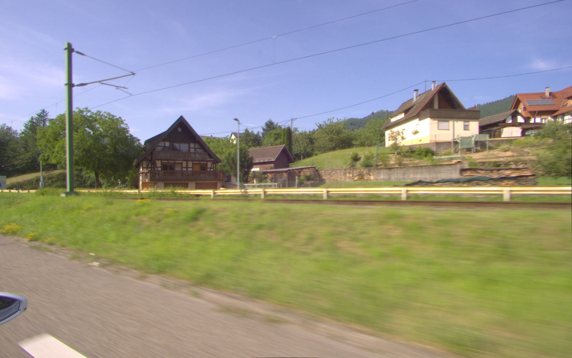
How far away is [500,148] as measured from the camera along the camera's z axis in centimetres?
3669

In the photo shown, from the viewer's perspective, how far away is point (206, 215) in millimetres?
7864

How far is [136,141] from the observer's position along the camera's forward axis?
4661 centimetres

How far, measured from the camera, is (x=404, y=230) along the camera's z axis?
544 centimetres

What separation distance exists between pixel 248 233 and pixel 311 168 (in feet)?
103

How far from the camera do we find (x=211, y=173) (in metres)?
36.7

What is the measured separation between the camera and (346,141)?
185 feet

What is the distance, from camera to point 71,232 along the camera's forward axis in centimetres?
767

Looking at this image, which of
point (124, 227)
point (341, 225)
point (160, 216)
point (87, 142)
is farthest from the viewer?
point (87, 142)

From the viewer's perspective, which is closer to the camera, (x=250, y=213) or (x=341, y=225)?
(x=341, y=225)

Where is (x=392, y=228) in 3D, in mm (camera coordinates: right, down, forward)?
(2039, 813, 5641)

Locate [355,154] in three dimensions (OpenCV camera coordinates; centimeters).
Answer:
(943, -395, 3974)

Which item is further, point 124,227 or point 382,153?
point 382,153

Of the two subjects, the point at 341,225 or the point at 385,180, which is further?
the point at 385,180

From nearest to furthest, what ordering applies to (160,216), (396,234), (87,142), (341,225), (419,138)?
(396,234)
(341,225)
(160,216)
(87,142)
(419,138)

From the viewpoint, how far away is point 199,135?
38394 millimetres

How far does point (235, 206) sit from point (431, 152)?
35023 mm

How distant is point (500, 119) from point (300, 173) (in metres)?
38.0

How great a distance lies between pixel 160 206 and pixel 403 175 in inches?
1144

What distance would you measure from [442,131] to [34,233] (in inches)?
1949

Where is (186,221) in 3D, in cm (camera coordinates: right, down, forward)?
(-267, 96, 782)

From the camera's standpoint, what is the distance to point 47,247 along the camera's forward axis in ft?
23.4

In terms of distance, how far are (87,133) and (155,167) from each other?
14.9 meters
